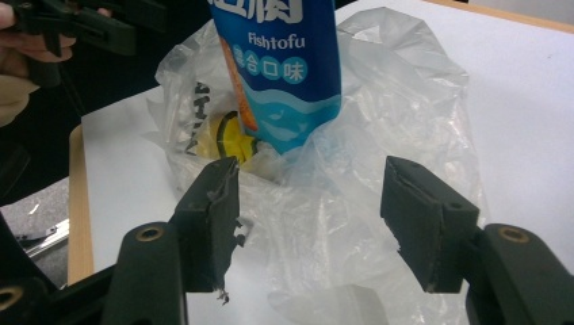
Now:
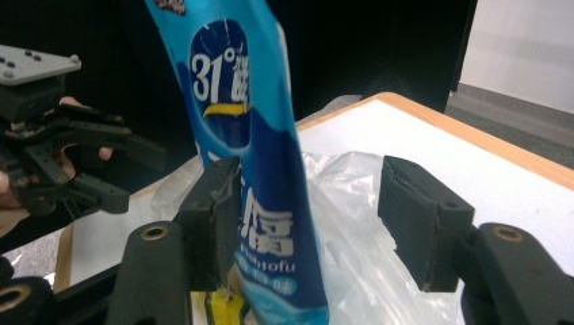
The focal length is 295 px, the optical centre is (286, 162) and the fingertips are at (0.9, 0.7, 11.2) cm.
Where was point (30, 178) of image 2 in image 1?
[34, 4]
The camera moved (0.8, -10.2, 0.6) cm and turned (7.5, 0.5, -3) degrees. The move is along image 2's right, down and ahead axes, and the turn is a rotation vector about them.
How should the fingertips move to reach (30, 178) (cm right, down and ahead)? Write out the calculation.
Same point in image 1: (34, 4)
Lens distortion: small
Without the rotation = (34, 4) rotated by (-7.5, -0.5, 3) degrees = (52, 38)
Disparity in y = 38 − 178 = -140 px
Pixels from centre = 38 − 162 = -124 px
Depth = (focal length × move down − pixels from centre × move ahead) ÷ disparity = (295 × (-10.2) − (-124) × 0.6) ÷ (-140) = (-3009 − (-74.4)) ÷ (-140) = -2934.6 ÷ (-140) = 21.0 cm
Right of the camera ≈ -18.4 cm
Down from the camera ≈ 1.1 cm
Offset = (right, down, depth) − fingertips = (-18.4, 1.1, 21.0) − (0.9, 0.7, 11.2) = (-19.3, 0.4, 9.8) cm
Between the fingers? no
